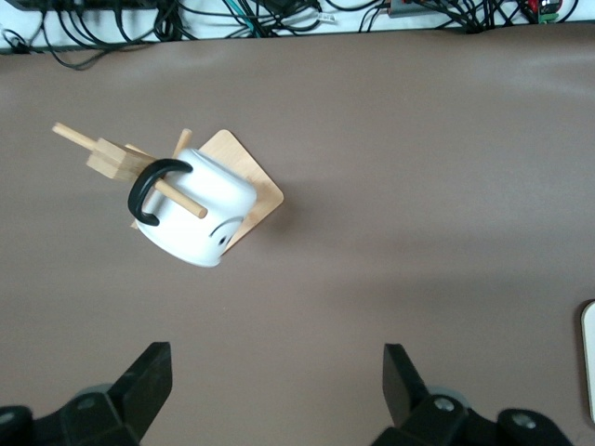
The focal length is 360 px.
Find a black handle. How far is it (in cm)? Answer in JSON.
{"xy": [158, 167], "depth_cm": 30.5}
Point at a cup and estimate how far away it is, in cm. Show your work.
Pixel: (197, 241)
Edge pixels: (140, 175), (235, 232)
Size in the image = √((235 - 140)² + (232 - 175)²) = 111 px
Real size ≈ 10.5 cm
Distance = focal length × real size / size in the image = 360 × 10.5 / 111 = 34.1 cm
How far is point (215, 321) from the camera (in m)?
0.623
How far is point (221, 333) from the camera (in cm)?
62.2
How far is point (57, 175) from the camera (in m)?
0.637
